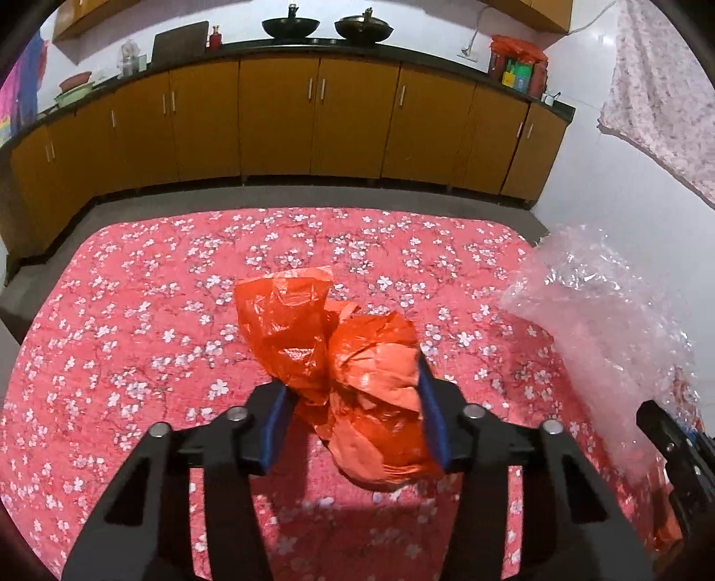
**Check whether point (181, 351) lies at a greater depth than point (318, 513).
Options: No | Yes**
Yes

**Check whether point (475, 70) lies at a greater depth than the desk at pixel (133, 313).
Options: No | Yes**
Yes

**Check whether point (467, 300) lies at a greater depth than point (190, 342).
Options: Yes | No**
Yes

**Check whether point (456, 178) lies at a greater depth than point (478, 82).
Options: Yes | No**
Yes

**How far are point (318, 513) and the desk at pixel (133, 313) from each other?
Options: 18.2 cm | 9.4 cm | 4.8 cm | 2.5 cm**
18.2 cm

**Can you measure point (456, 178) to point (475, 70)?
Options: 91.4 cm | 51.6 cm**
91.4 cm

**Estimate, in the real 3D scene, the distance from point (467, 300) to point (181, 351).
Options: 20.8 cm | 31.4 cm | 47.3 cm | 13.8 cm**
20.8 cm

